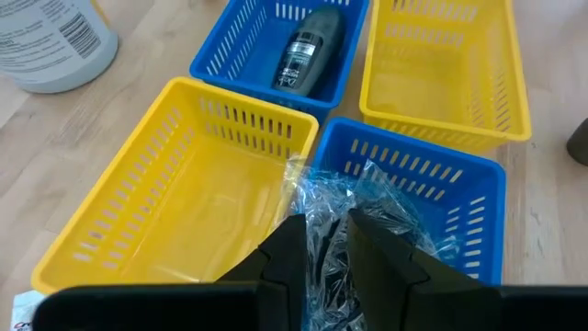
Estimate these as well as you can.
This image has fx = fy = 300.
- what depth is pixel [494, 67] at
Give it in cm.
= 24
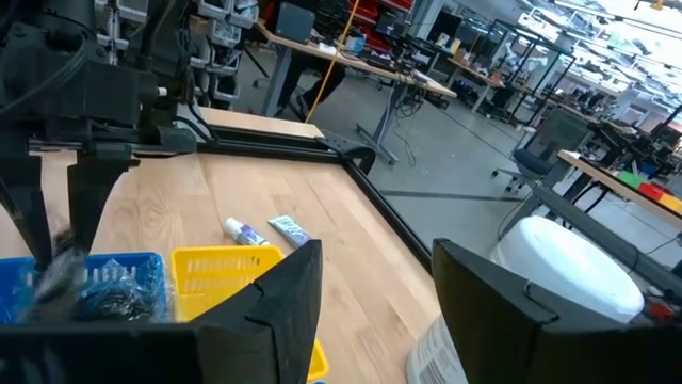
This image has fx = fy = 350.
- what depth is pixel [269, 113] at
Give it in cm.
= 267
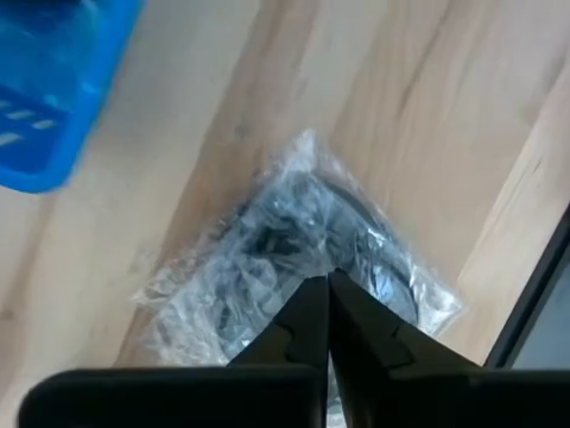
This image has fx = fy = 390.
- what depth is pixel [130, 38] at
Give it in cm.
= 14
